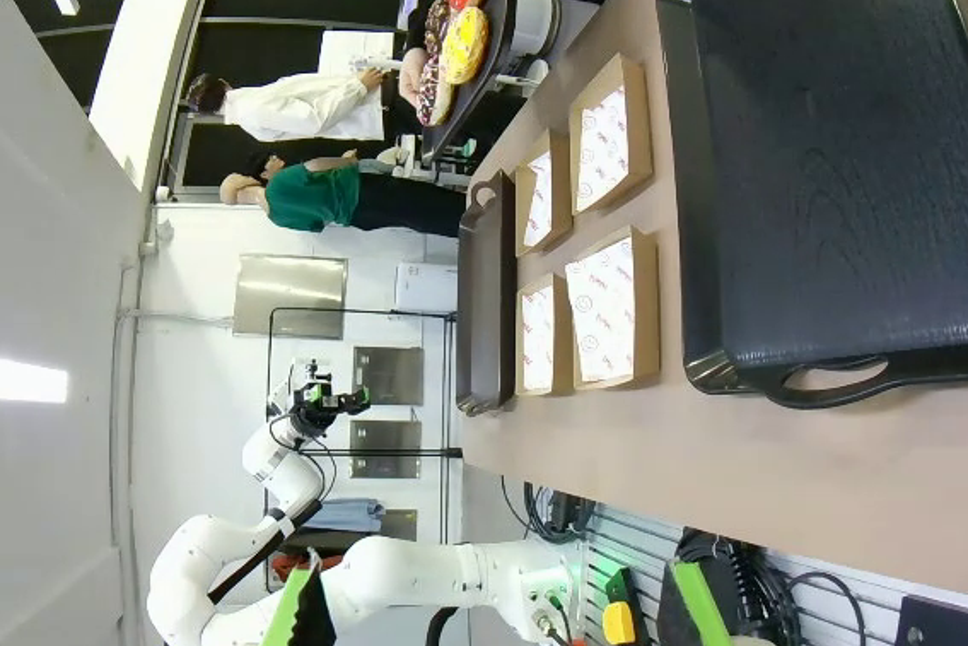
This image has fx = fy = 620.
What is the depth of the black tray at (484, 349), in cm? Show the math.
True size: about 40.8 cm
Edges: (484, 411), (488, 180)
Size in pixels = sqrt((488 - 484)^2 + (411 - 180)^2) = 231 px
Distance = focal length * true size / size in pixels = 620 * 40.8 / 231 = 109.5 cm
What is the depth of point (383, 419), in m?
4.370
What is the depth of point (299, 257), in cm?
421.9
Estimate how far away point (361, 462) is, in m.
4.296
